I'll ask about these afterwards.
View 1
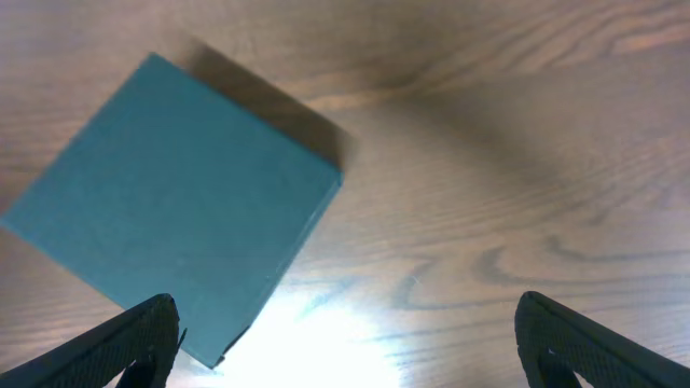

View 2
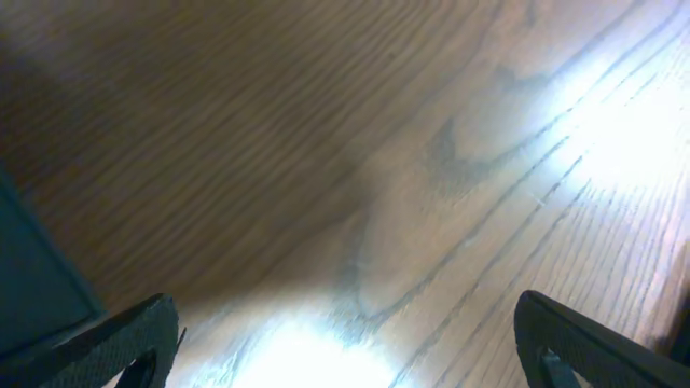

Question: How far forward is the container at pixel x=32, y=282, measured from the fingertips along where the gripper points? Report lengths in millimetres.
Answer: 33

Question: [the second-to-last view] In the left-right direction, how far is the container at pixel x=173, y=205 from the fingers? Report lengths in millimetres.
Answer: left 140

